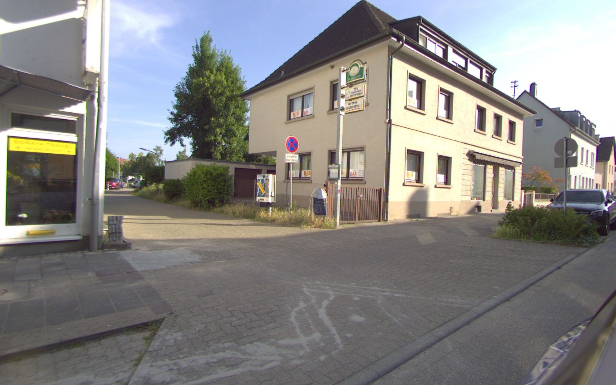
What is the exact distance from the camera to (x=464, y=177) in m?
17.1

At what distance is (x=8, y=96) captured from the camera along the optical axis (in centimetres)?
533

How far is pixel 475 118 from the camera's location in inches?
703

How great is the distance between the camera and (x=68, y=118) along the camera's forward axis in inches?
233

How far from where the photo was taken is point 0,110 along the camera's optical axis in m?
5.28

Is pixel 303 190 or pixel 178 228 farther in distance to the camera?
pixel 303 190

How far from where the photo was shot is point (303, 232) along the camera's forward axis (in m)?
9.28

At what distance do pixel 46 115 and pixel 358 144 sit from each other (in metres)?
10.7

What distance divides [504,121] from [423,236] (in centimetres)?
1573

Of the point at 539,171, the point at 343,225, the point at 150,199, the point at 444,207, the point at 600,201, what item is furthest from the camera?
the point at 539,171

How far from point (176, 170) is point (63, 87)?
18896 millimetres

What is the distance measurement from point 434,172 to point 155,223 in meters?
12.1

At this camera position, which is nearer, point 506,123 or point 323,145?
point 323,145

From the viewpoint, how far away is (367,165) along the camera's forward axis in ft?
43.9

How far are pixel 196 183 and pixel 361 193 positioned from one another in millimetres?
8108

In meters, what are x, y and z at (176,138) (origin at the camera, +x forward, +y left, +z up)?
(33.30, 13.31, 5.08)

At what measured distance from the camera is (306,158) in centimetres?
1727

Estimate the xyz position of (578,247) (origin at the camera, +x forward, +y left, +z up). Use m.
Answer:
(8.42, -7.27, -1.49)

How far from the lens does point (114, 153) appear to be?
47785mm

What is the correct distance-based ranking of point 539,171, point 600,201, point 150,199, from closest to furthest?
point 600,201 → point 150,199 → point 539,171

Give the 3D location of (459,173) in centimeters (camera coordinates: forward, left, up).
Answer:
(1669, -817, 77)

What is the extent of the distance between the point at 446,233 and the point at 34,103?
417 inches

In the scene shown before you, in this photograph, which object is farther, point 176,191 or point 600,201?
point 176,191
